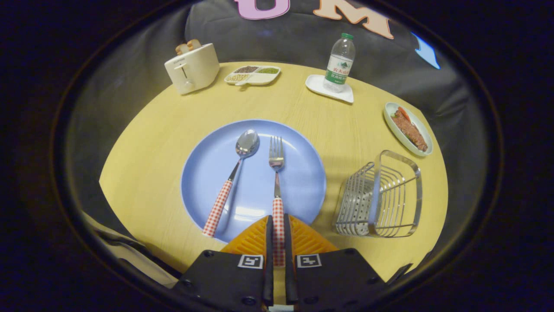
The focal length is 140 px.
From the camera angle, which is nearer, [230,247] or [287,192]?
[230,247]

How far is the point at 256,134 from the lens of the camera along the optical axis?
0.241 m

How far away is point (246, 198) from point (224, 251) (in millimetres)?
123

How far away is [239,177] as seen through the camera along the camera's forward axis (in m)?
0.213

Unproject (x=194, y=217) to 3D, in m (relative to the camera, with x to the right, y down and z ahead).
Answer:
(-0.117, 0.088, 0.155)

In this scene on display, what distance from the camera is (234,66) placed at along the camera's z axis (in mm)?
443

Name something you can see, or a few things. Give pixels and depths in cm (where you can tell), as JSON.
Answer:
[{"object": "round blue plate", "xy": [299, 181], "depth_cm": 21.0}, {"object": "spoon", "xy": [229, 181], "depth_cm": 18.6}, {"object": "white tray", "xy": [318, 84], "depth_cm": 35.1}, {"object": "cream toaster", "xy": [193, 67]}, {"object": "divided snack dish", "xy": [252, 74], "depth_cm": 35.6}, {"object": "water bottle", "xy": [340, 63]}]

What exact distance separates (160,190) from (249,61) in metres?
0.644

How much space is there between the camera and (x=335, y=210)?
19.6 centimetres

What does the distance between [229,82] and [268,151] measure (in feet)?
0.994

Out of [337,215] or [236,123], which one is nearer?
[337,215]

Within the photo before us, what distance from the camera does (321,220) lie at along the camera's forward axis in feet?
0.622

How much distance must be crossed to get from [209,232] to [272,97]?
342 millimetres

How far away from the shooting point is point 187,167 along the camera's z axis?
0.617 feet

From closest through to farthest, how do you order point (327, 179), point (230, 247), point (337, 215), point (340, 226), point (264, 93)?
1. point (230, 247)
2. point (340, 226)
3. point (337, 215)
4. point (327, 179)
5. point (264, 93)

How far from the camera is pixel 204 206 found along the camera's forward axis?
179mm

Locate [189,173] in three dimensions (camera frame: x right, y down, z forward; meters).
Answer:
(-0.141, 0.022, 0.190)

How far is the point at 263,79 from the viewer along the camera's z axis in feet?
1.114
